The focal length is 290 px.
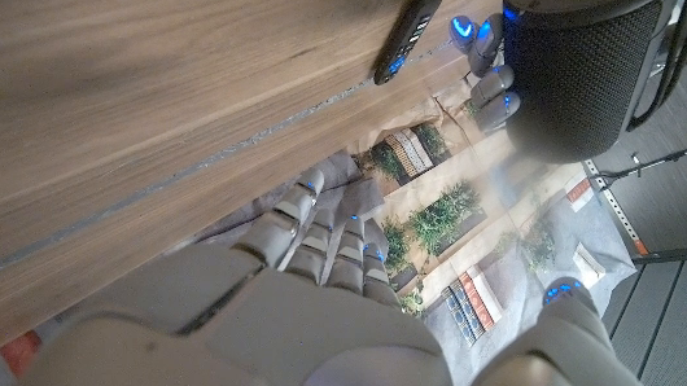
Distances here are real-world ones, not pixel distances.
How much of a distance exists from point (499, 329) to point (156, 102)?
78.6 centimetres

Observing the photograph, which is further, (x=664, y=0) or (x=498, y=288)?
(x=498, y=288)

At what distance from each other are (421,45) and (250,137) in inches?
11.66

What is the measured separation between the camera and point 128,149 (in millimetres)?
260

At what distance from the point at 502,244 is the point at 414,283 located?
30.0 cm

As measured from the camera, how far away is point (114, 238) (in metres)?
0.381

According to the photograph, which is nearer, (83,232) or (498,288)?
(83,232)

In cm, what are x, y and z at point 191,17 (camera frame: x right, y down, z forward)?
(-9.0, -9.7, 19.5)

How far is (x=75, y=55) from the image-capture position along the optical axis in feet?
0.571

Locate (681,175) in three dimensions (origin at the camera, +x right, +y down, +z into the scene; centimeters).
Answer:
(195.5, -9.6, 151.1)

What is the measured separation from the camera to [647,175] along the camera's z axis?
5.341ft

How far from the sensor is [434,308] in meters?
0.638

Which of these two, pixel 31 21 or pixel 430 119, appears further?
pixel 430 119

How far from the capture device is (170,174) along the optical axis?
13.04 inches

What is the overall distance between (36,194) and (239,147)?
6.88 inches

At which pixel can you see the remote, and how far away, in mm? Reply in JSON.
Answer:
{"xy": [407, 35], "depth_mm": 355}

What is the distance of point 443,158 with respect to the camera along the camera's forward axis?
2.548 feet

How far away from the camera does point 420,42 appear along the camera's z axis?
44.9 centimetres
